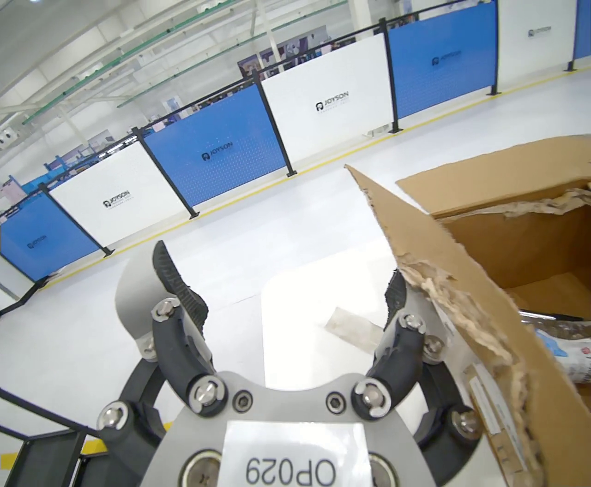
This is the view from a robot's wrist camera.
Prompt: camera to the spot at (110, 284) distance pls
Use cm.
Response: approx. 221 cm

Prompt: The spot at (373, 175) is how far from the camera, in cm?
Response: approx. 206 cm

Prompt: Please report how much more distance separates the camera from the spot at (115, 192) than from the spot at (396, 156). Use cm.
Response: approx. 34 cm

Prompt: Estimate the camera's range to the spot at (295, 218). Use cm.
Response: approx. 191 cm

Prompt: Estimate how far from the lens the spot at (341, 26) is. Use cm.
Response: approx. 841 cm

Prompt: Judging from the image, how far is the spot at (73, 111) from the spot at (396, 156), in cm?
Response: approx. 1019 cm

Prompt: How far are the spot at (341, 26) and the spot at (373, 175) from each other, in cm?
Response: approx. 1057 cm

